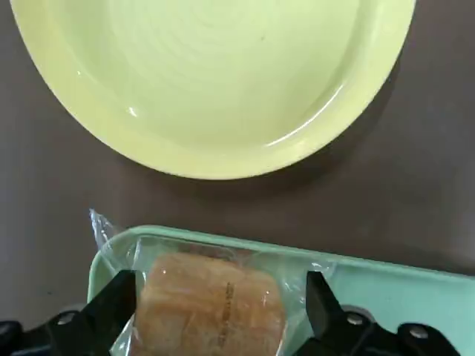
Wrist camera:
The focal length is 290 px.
Say whether the green tray at 399,294 is left of the gripper.
No
How far forward, along the gripper's axis, is the green tray at 399,294 from the tips of the jaws? Tell me briefly.
The green tray at 399,294: 2 cm.
Tell me the horizontal and vertical moves to align the end effector with the yellow plate at 208,89. Answer in a sentence.
The offset is 1 cm left and 10 cm up.
